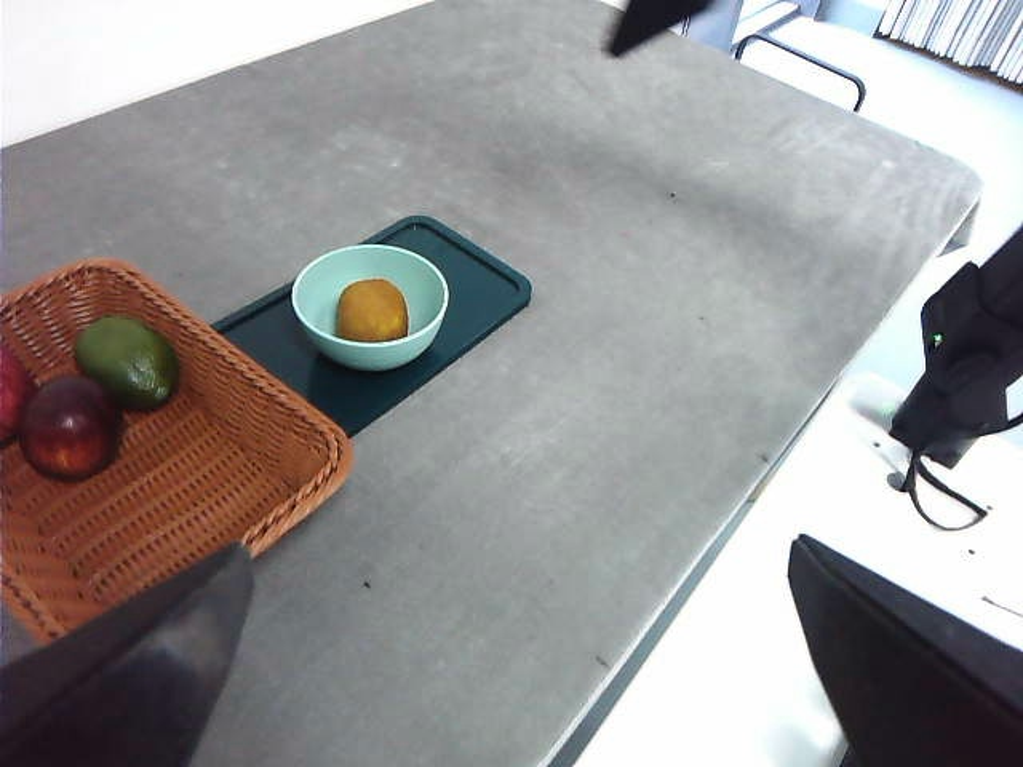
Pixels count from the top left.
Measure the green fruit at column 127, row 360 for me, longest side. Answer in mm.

75 mm

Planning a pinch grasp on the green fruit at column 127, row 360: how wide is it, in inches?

2.0 in

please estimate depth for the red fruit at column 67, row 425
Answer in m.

0.459 m

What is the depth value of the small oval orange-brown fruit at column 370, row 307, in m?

0.574 m

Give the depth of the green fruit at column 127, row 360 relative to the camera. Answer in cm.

50.1 cm

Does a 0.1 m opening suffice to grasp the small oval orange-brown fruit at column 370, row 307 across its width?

yes

